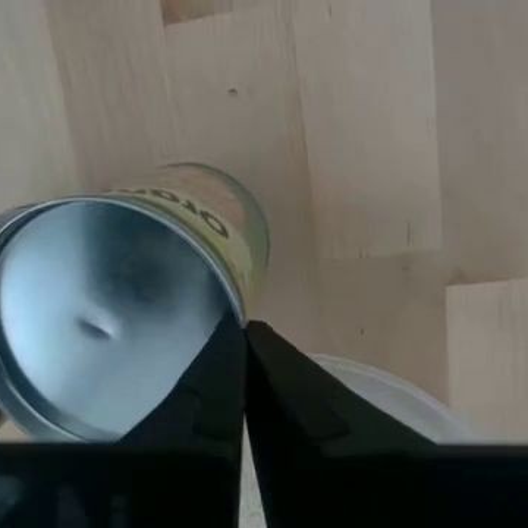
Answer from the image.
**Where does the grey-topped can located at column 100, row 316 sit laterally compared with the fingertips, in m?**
0.034m left

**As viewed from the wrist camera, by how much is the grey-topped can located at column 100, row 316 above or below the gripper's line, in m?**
0.005m up

